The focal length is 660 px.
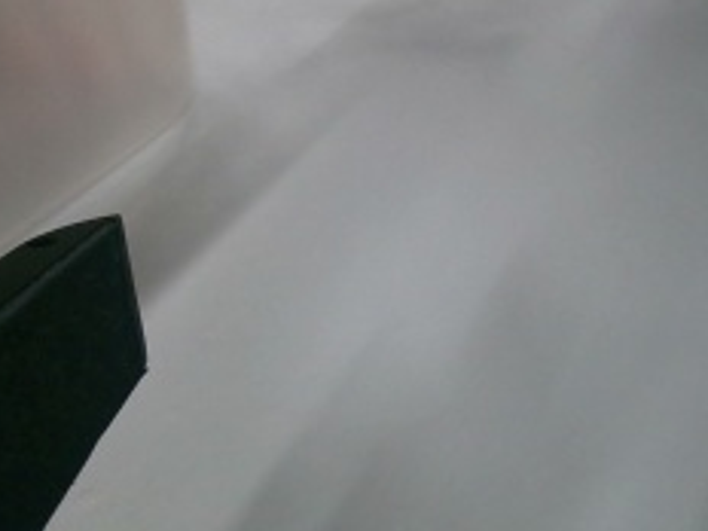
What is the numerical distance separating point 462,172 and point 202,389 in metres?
0.09

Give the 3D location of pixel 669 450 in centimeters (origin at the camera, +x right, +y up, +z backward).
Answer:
(7.1, -4.2, -14.4)

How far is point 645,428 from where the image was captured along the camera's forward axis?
146mm

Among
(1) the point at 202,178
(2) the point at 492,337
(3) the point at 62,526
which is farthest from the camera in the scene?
(1) the point at 202,178

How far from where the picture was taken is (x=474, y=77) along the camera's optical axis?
0.21 meters

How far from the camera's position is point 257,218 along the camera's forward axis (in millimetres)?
180

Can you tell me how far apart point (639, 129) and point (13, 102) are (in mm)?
168

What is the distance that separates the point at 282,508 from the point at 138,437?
36 millimetres

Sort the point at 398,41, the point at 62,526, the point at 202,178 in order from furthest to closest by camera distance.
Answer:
the point at 398,41, the point at 202,178, the point at 62,526

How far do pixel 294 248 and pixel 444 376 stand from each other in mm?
52

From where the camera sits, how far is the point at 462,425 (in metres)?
0.15

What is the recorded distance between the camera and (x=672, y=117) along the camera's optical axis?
0.654 ft

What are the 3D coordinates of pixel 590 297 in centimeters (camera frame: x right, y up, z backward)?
(6.1, -0.8, -16.5)

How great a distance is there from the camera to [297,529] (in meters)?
0.14

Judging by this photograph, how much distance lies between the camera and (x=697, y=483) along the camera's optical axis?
0.14m

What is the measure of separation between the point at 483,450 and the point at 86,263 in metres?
0.10

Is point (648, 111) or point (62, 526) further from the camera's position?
point (648, 111)

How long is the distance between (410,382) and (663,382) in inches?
2.38

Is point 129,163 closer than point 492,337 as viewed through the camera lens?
No

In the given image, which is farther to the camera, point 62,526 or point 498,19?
point 498,19

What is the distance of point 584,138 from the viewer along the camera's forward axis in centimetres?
19.5

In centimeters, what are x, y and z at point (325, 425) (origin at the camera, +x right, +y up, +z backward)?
(-0.6, -3.6, -14.9)

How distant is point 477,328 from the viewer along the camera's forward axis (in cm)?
16.1
